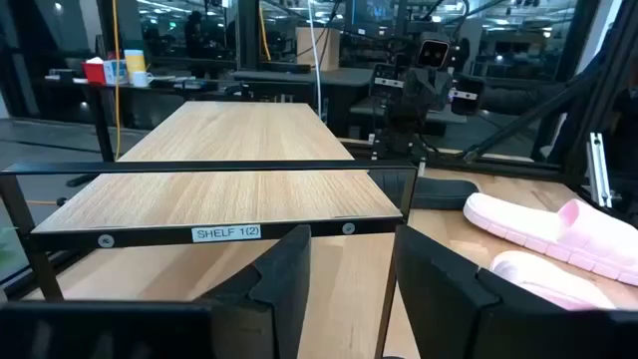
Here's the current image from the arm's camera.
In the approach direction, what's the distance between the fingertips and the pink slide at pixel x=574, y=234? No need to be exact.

about 0.26 m

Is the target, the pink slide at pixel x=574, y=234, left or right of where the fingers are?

right

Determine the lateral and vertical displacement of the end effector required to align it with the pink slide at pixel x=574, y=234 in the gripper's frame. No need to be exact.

right: 0.30 m, down: 0.14 m

